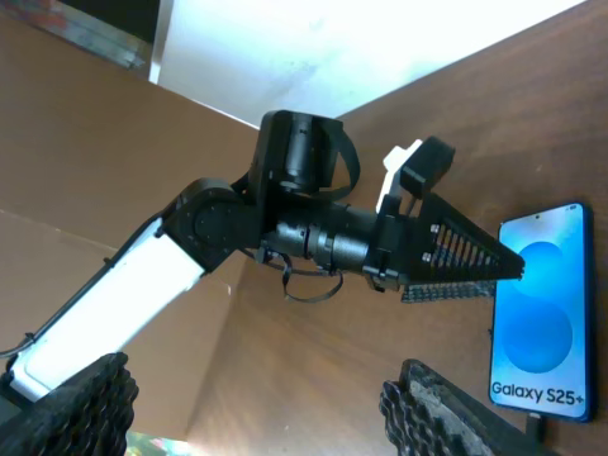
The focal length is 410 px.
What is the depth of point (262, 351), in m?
0.773
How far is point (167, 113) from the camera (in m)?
0.976
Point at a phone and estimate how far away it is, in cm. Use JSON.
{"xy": [542, 340], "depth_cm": 30.1}
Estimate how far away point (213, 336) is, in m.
1.046
